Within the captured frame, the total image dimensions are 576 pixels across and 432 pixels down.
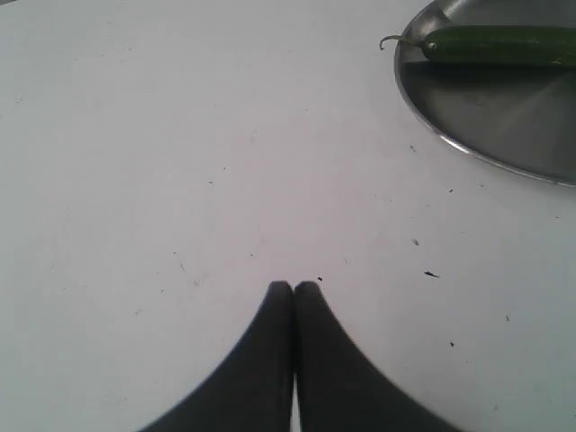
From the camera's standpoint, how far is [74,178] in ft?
1.20

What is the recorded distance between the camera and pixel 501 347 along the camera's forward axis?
0.22 metres

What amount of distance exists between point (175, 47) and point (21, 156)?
188 millimetres

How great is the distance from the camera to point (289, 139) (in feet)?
1.14

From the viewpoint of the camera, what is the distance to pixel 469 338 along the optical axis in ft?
0.74

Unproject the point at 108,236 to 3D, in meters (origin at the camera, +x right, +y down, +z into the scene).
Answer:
(-0.126, 0.028, 0.315)

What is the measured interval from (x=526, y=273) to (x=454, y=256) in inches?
1.44

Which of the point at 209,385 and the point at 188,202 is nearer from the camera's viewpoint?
the point at 209,385

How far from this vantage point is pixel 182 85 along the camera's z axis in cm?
42.7

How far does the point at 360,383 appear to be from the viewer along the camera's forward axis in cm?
7.1

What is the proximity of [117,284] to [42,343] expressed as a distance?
5.2cm

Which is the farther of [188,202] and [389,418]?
[188,202]

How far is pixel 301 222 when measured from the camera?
293 millimetres

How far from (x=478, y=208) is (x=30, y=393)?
11.13 inches

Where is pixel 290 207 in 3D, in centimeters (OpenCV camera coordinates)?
(0.2, 0.8, 30.4)

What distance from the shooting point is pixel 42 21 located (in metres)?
0.59

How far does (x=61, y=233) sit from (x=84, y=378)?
0.389 ft

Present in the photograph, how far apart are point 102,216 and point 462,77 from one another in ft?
0.96

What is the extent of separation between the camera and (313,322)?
9.2cm

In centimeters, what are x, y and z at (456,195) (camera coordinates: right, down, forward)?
(11.0, 0.0, 28.7)

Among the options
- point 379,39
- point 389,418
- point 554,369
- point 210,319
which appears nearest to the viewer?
point 389,418

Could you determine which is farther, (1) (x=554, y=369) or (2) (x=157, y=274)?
(2) (x=157, y=274)

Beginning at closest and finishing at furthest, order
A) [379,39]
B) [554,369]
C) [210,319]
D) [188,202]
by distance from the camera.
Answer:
[554,369] → [210,319] → [188,202] → [379,39]
